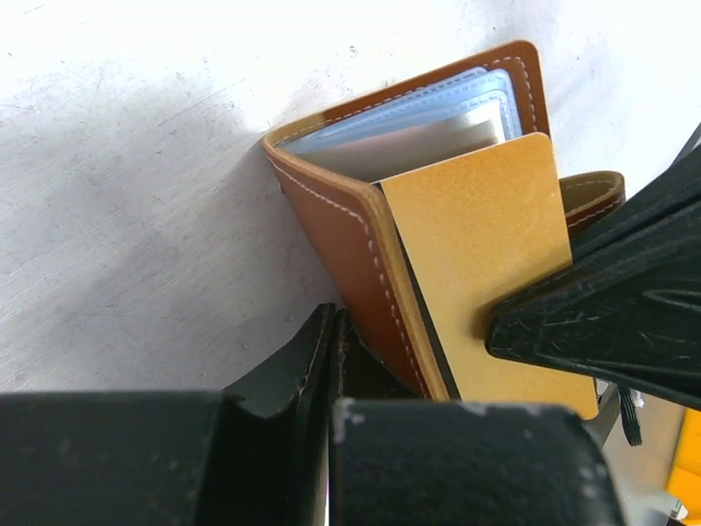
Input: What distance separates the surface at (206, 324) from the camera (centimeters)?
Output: roughly 12.6 centimeters
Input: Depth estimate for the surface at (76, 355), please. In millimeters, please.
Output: roughly 105 millimeters
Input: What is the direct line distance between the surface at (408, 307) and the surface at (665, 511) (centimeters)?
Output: roughly 71.5 centimeters
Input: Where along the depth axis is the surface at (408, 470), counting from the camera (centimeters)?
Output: roughly 3.0 centimeters
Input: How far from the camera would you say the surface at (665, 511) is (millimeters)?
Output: roughly 578 millimeters
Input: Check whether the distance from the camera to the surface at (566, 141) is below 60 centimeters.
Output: yes
